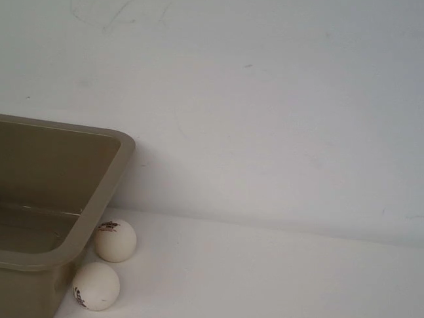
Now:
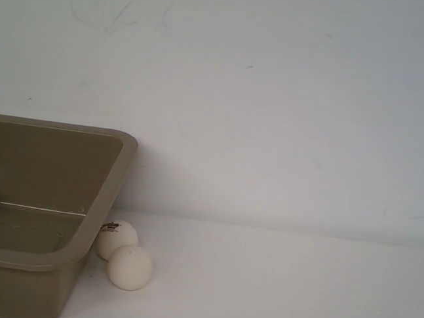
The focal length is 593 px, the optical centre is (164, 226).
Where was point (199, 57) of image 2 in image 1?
[197, 56]
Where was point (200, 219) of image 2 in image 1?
[199, 218]
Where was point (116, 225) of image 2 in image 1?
[114, 224]
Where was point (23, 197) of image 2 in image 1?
[21, 195]
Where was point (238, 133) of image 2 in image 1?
[236, 132]
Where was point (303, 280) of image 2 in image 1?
[301, 280]
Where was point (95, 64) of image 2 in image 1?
[93, 63]
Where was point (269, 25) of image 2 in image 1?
[268, 24]
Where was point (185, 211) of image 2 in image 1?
[184, 210]
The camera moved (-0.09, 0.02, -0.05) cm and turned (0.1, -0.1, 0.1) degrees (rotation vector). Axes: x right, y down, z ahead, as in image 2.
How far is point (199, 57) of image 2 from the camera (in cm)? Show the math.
Same point in image 1: (197, 56)
Lens distortion: small
Without the rotation = (197, 56) rotated by (-0.1, 0.1, -0.1) degrees = (198, 57)
Parallax in x = 198 - 199 = -1 px, too small to triangulate
Depth by eye ~ 55.7 cm
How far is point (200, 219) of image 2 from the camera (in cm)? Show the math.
Same point in image 1: (199, 218)
Lens distortion: small
Without the rotation = (199, 218) rotated by (-0.1, 0.1, -0.1) degrees = (200, 219)
Parallax in x = 200 - 200 = 0 px, too small to triangulate
Depth by eye ~ 65.7 cm
